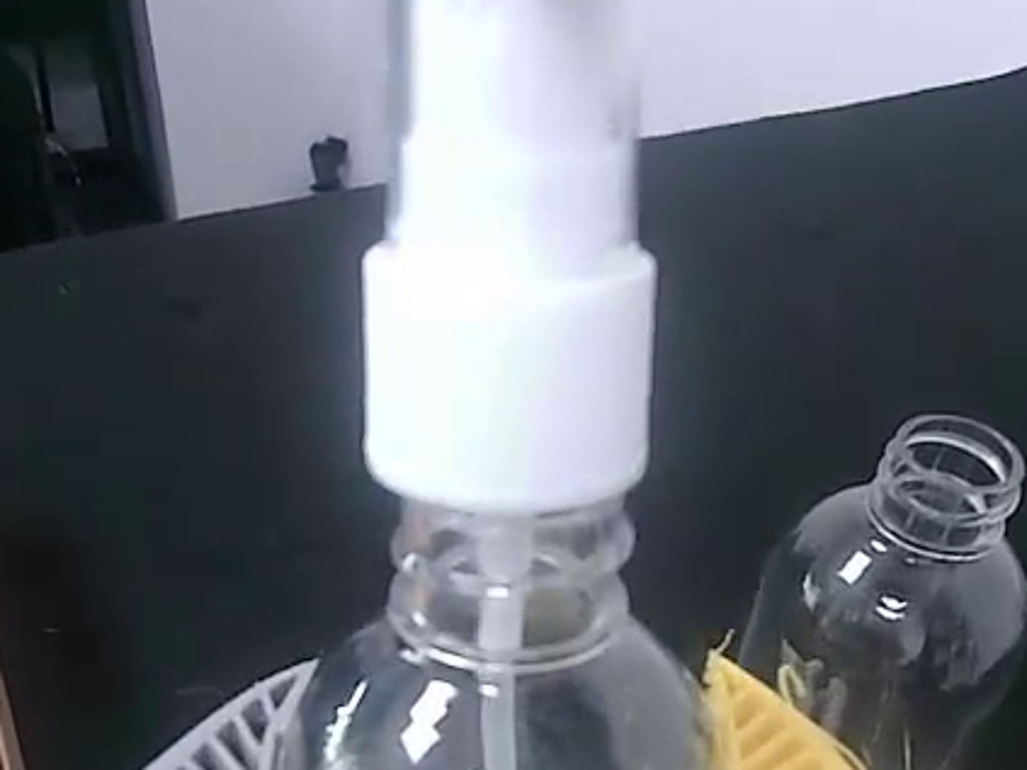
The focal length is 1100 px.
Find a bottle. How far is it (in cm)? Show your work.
Position in the image: (892, 610)
Endpoints: (823, 503), (1008, 678)
Apparent size = √((1008 - 823)² + (678 - 503)²) = 255 px
Physical size ≈ 3.9 cm
Depth = focal length × physical size / apparent size = 1100 × 3.9 / 255 = 16.8 cm
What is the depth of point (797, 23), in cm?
90.4
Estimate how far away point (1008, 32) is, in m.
0.769
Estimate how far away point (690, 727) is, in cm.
10.6
